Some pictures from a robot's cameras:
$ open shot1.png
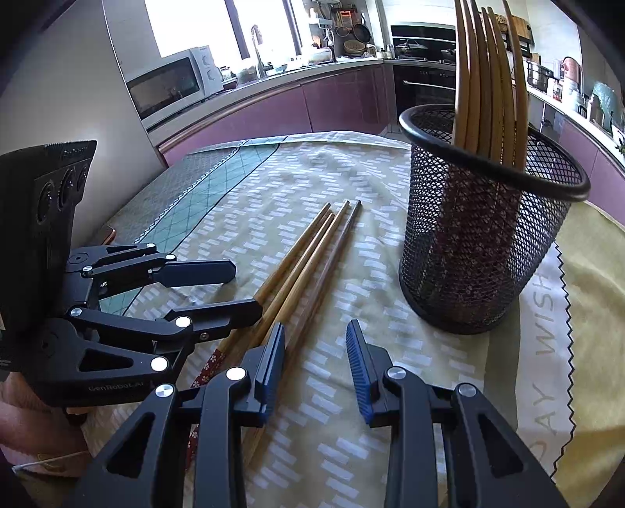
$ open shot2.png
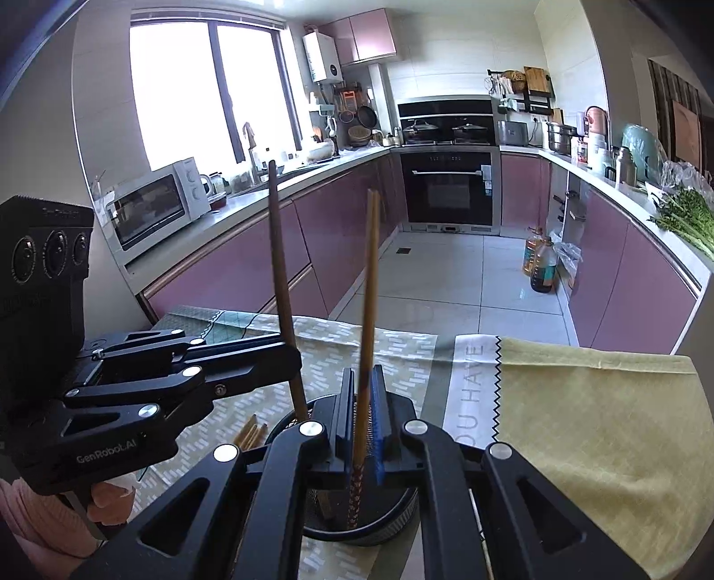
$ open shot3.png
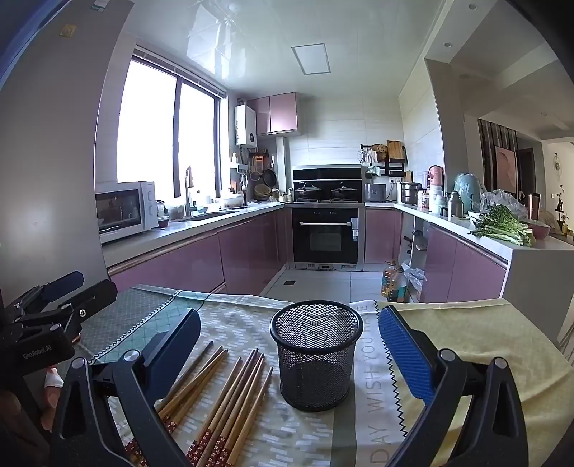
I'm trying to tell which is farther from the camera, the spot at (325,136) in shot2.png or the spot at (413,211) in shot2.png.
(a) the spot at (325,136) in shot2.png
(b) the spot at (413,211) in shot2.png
b
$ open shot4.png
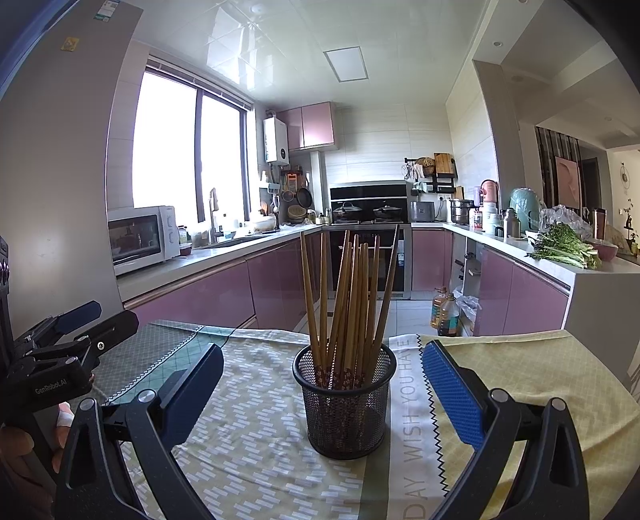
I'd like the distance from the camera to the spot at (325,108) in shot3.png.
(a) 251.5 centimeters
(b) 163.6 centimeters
a
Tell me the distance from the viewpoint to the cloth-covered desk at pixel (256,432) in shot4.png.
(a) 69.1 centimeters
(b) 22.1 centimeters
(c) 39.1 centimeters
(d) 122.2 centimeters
b
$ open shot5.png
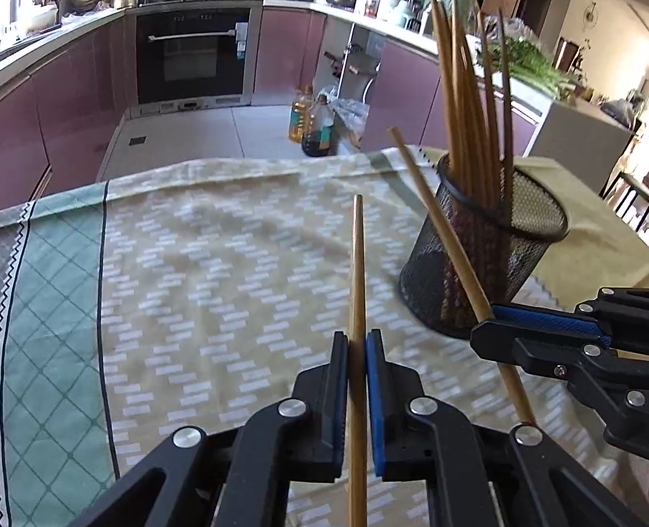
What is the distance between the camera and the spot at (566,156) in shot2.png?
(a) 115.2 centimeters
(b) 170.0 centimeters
a
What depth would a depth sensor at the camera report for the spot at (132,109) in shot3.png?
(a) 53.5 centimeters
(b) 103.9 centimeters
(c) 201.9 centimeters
b
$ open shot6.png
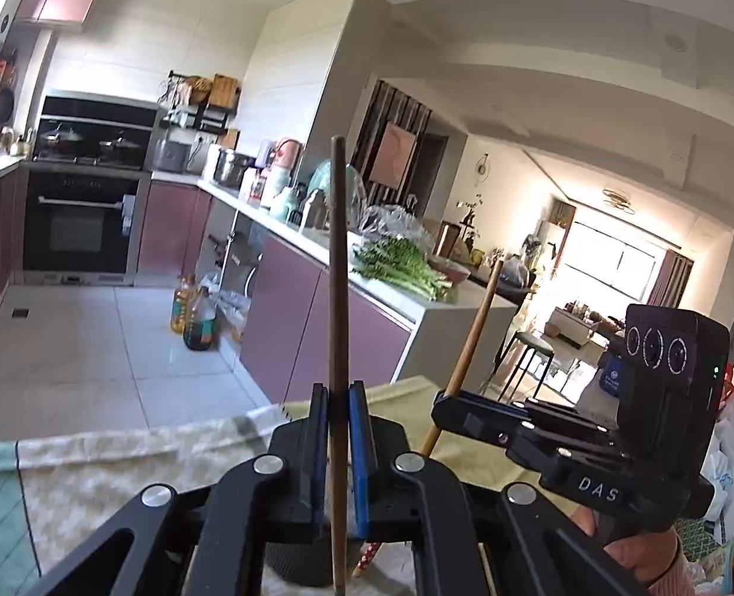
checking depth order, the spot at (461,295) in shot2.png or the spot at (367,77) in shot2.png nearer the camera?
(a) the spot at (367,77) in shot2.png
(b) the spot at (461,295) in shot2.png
b
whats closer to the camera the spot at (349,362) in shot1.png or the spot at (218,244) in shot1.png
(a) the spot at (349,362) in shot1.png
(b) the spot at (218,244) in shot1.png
a
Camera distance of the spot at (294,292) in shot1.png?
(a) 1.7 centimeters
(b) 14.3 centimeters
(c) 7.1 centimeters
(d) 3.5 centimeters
b
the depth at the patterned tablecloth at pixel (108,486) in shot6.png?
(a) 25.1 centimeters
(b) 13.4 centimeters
a
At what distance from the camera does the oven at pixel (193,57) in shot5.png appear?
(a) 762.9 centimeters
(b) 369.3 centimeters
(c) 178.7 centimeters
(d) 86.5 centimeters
c
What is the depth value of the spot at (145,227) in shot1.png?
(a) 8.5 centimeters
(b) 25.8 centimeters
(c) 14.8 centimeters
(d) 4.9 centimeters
b
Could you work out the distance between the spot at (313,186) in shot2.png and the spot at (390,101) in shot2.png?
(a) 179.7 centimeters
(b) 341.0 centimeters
a
